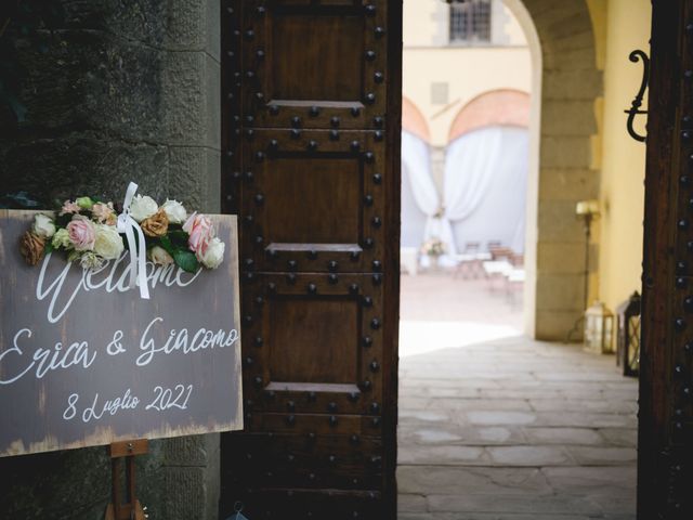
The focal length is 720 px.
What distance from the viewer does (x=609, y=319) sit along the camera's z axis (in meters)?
5.92

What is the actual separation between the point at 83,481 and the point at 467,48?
1418 cm

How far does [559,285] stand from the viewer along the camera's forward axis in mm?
6375

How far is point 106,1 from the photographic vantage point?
85.6 inches

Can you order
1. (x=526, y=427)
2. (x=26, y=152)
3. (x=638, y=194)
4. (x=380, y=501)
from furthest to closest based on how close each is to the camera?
(x=638, y=194) → (x=526, y=427) → (x=380, y=501) → (x=26, y=152)

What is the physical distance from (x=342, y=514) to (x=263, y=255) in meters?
0.95

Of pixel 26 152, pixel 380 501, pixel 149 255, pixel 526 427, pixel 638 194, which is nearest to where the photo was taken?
pixel 149 255

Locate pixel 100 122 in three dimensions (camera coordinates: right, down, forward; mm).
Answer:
(-752, -418, 2188)

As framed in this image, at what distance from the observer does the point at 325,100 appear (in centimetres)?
246

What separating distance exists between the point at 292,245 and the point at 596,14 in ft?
15.8

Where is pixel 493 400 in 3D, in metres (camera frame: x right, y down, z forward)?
(0.88, 0.84, 4.30)

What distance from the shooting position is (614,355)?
5.83 m

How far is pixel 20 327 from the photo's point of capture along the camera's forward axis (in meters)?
1.59

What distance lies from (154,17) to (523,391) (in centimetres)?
329

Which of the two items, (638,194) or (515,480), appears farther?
(638,194)

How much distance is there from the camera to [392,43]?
8.02ft

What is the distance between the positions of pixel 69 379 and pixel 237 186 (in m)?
1.02

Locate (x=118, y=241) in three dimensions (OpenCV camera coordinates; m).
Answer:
(-0.52, -0.04, 1.65)

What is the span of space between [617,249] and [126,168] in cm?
483

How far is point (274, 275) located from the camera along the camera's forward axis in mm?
2479

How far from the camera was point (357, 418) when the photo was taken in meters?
2.52

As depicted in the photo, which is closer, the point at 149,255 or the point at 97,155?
the point at 149,255

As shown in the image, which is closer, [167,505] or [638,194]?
[167,505]
